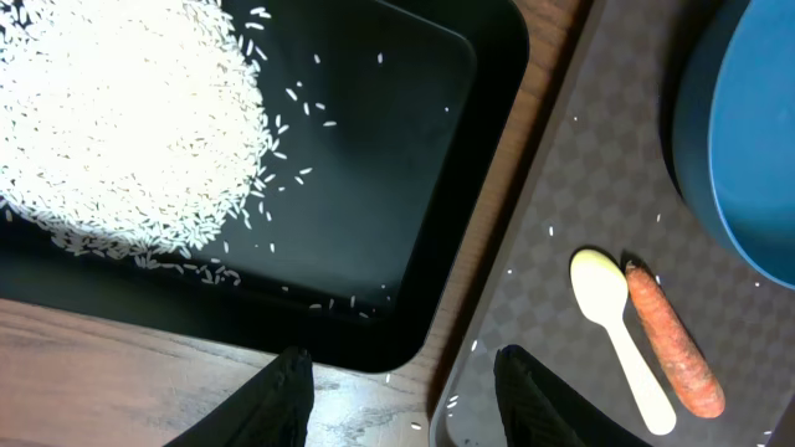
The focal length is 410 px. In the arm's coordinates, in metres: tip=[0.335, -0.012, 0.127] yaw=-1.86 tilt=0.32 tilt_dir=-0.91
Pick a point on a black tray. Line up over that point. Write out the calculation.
Black tray: pixel (365, 229)
Where the gripper would land: (352, 239)
Error right in the picture ≈ 0.008 m
Error up in the picture ≈ 0.005 m
Picture right, in the arm's axes = (cos(yaw), sin(yaw)) = (cos(-1.86), sin(-1.86)) = (-0.285, -0.958)
Picture up, in the arm's axes = (-sin(yaw), cos(yaw)) = (0.958, -0.285)
Move = error right × picture right + error up × picture up = 0.008 × (-0.285, -0.958) + 0.005 × (0.958, -0.285) = (0.003, -0.009) m
New position = tip + move = (0.335, -0.012) + (0.003, -0.009) = (0.338, -0.021) m
Distance to move = √(0.003² + (-0.009)²) = 0.009 m
Lined up before moving (within 0.02 m)? 0.009 < 0.02, so yes
